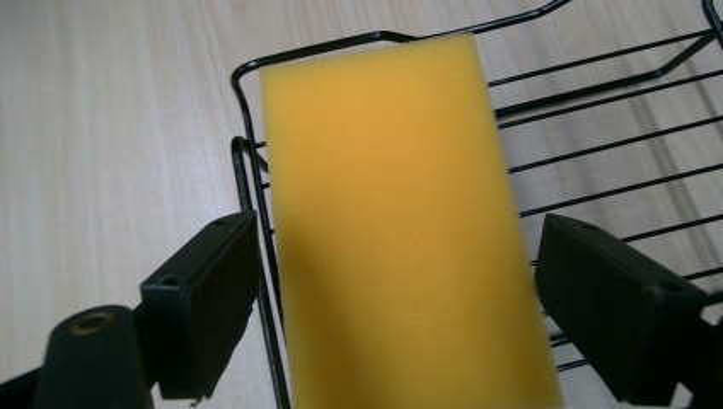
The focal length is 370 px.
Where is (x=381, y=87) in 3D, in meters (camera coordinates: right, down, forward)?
(0.006, -0.035, 0.113)

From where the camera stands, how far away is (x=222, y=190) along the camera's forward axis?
7.17 inches

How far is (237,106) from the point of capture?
7.52 inches

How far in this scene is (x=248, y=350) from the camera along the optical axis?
0.542 feet

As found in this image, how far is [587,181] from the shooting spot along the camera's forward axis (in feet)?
0.56

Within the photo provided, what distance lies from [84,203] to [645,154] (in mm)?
274

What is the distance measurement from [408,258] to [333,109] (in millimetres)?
49

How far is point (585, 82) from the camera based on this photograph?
0.18 m

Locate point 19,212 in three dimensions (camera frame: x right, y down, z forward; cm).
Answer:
(-17.2, 0.4, 18.6)

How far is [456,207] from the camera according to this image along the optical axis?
10.3cm

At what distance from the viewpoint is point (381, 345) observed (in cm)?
9.6

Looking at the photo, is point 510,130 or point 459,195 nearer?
point 459,195

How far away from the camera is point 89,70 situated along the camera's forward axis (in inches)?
7.93

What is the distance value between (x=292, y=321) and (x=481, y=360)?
0.05 meters

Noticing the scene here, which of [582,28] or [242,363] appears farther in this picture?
[582,28]

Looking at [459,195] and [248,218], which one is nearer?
[248,218]

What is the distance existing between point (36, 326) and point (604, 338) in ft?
0.74

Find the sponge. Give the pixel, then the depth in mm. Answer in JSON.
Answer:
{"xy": [401, 212], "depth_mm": 103}
